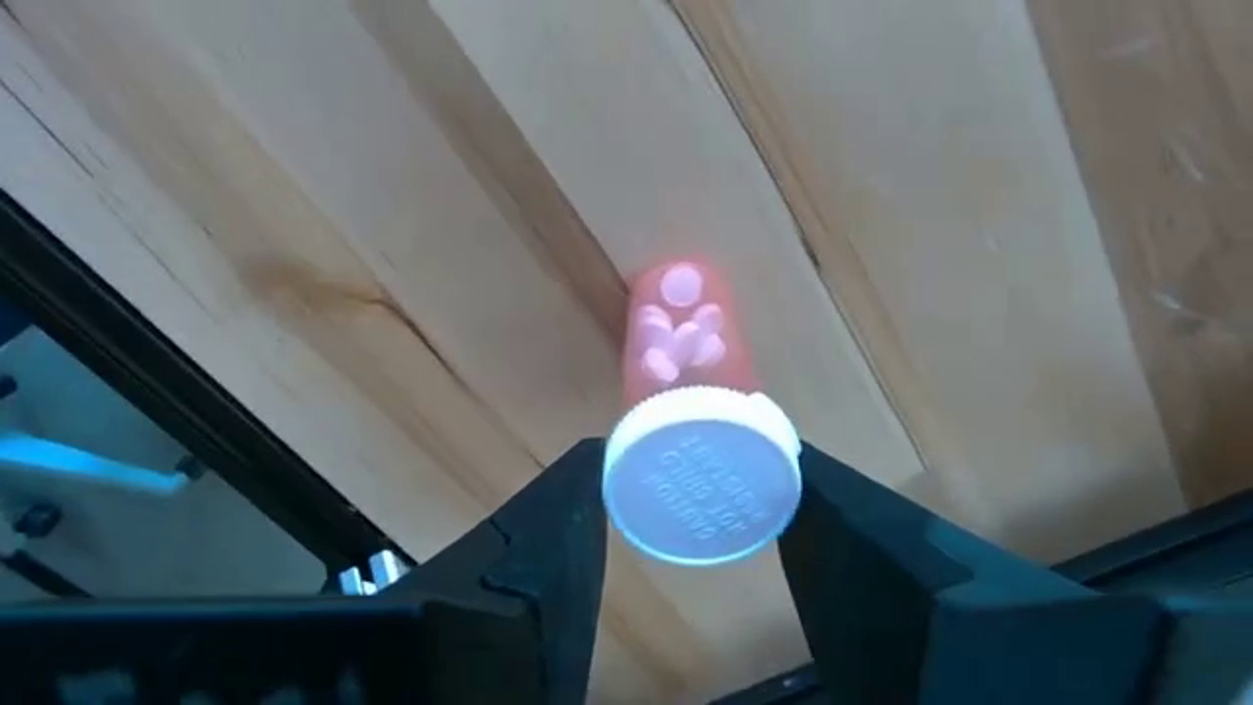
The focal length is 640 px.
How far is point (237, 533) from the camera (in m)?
1.116
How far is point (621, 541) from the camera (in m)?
0.174
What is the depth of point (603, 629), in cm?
19.2
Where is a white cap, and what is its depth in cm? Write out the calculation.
Position in the image: (701, 451)
Edge pixels: (603, 475), (799, 475)
Size in pixels = 799 - 603 = 196 px
Real size ~ 2.6 cm
Depth = focal length * real size / size in pixels = 640 * 2.6 / 196 = 8.5 cm
